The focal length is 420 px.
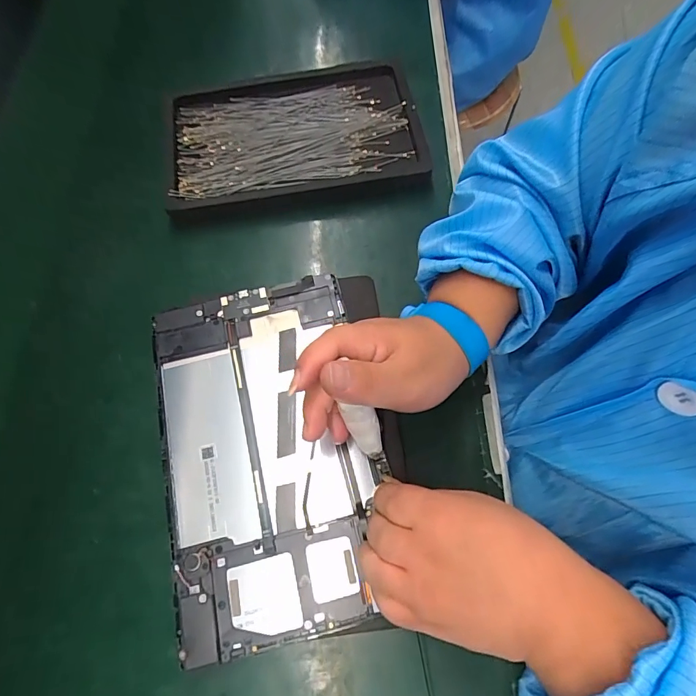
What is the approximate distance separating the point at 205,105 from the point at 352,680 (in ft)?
1.70

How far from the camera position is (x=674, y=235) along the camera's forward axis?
0.661 feet

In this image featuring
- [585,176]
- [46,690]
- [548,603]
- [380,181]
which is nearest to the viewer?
[548,603]

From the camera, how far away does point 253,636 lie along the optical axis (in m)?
0.26

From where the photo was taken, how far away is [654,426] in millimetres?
229

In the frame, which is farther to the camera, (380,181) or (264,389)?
(380,181)

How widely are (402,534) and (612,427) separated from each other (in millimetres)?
140

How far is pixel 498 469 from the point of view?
313 mm

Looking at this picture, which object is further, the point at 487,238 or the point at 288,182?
the point at 288,182

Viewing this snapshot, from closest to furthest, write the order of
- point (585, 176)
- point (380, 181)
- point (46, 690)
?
point (585, 176) → point (46, 690) → point (380, 181)

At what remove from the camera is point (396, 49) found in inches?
21.07

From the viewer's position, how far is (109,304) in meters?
0.38

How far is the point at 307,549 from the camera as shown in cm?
27.1

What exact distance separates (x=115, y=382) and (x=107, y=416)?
0.093ft

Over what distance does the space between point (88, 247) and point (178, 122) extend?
159 mm

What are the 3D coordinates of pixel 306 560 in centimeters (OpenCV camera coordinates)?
(-2.7, 13.5, 26.9)

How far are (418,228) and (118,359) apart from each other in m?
0.29

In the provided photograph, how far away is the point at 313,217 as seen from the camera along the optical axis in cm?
41.8

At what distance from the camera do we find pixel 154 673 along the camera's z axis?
0.27 meters

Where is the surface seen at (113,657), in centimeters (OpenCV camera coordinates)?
(-15.2, 20.1, 27.5)

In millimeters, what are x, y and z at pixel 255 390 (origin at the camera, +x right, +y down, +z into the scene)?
(-69, 32, 314)

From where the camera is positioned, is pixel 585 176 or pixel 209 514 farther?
pixel 209 514

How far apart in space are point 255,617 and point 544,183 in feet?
1.04
